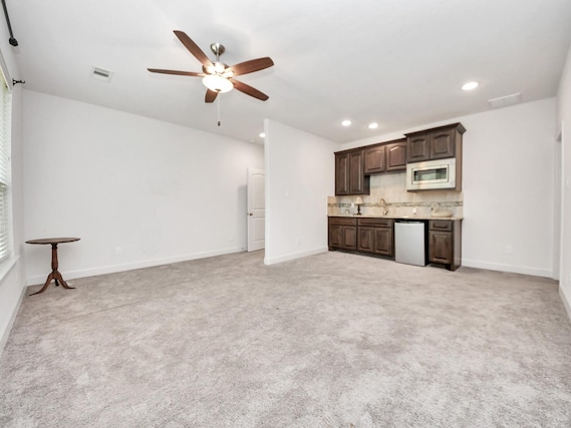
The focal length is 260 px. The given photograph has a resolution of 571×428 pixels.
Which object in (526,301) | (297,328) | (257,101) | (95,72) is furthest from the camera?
(257,101)

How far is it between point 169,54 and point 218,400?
310 centimetres

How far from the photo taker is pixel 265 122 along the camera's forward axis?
4.68 metres

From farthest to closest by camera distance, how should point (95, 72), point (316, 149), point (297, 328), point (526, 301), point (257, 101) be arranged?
point (316, 149)
point (257, 101)
point (95, 72)
point (526, 301)
point (297, 328)

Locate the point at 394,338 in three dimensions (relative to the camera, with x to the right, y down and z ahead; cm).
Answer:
(88, 99, 199)

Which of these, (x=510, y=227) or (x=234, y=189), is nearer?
(x=510, y=227)

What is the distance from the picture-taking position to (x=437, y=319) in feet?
7.55

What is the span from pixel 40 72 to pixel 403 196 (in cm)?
584

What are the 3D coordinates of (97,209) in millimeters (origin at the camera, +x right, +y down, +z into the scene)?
(-2930, -63, 4190)

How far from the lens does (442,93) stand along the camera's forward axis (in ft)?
11.4

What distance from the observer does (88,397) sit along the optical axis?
1485 mm

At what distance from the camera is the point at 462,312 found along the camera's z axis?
2431 millimetres

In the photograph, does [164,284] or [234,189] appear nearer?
[164,284]

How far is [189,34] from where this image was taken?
241 centimetres

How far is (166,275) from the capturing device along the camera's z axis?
407 centimetres

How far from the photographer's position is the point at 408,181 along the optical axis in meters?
4.63

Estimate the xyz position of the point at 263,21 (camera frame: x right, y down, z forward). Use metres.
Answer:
(-0.18, -1.66, 2.21)

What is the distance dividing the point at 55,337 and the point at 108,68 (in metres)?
2.82

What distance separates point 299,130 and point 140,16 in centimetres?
344

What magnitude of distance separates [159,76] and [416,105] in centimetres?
366

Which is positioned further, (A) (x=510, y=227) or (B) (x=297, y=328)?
(A) (x=510, y=227)

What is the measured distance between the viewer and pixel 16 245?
310cm

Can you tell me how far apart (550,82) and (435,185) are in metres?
1.88
